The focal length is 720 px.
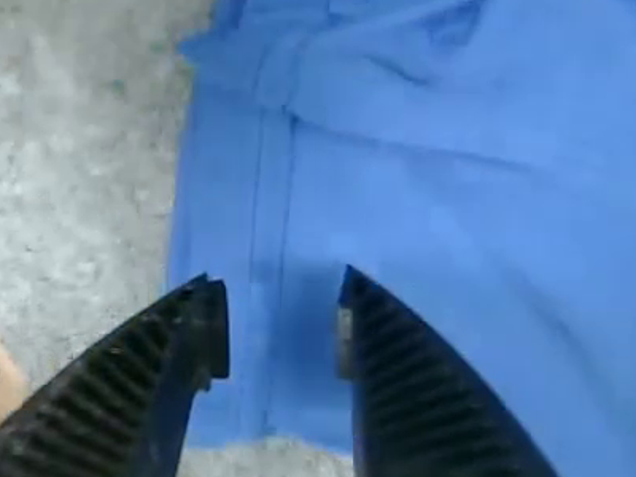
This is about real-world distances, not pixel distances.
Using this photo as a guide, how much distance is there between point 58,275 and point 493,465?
104 mm

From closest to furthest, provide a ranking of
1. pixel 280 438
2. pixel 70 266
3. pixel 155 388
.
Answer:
pixel 155 388, pixel 70 266, pixel 280 438

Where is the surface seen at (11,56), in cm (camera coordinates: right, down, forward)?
(-5.4, -3.2, 12.3)

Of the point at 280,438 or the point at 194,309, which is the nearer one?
the point at 194,309

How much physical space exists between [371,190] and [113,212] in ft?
0.171

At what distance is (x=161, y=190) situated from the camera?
0.137 meters

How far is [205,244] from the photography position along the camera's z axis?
14.0 cm

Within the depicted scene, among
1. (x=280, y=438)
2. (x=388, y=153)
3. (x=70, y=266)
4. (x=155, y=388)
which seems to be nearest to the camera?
(x=155, y=388)

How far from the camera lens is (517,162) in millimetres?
122

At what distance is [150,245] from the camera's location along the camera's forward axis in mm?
146

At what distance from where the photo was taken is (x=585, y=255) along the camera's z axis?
0.427 ft

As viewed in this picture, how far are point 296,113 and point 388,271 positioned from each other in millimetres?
35

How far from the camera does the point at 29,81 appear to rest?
4.96 inches

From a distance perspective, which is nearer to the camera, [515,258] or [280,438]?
[515,258]

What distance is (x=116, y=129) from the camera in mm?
130

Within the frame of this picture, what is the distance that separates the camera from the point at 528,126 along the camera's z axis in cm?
11.9

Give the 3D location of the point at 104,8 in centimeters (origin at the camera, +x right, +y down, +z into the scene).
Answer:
(-3.5, -3.8, 11.6)

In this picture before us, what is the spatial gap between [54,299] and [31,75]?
0.187ft

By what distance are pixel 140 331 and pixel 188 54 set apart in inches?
1.83

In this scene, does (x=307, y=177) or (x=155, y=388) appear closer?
(x=155, y=388)

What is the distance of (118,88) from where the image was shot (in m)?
0.125

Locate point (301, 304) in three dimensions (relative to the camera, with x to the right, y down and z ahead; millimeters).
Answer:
(-3, 13, 144)

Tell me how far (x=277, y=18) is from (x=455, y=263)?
0.178 feet
